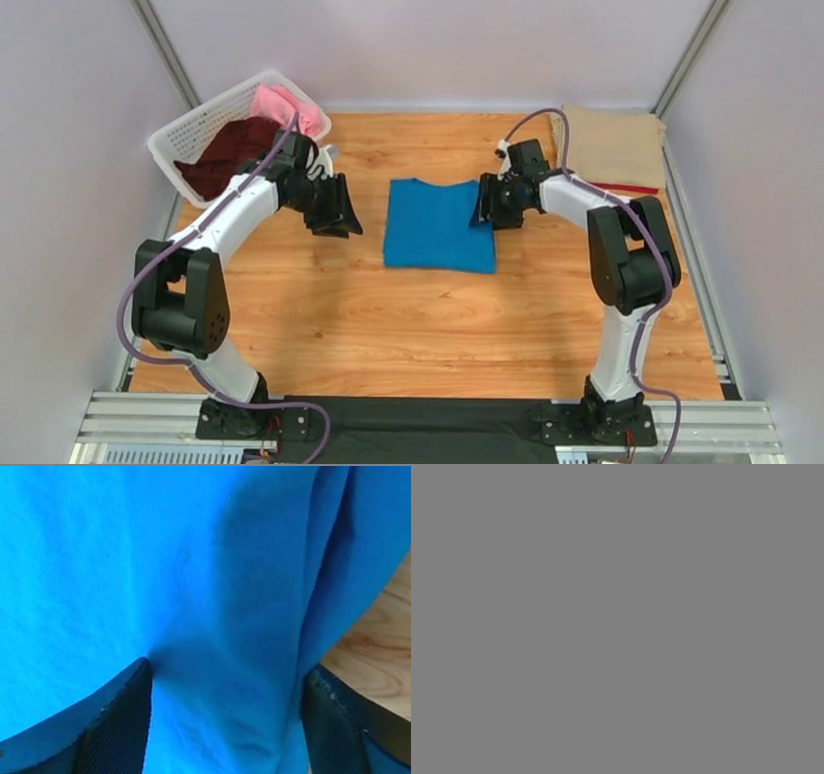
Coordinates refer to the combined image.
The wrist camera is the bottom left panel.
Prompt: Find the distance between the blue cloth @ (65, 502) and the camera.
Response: ~14.4 cm

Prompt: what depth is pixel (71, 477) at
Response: ~13.9 cm

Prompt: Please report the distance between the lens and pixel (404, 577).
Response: ~12.3 cm

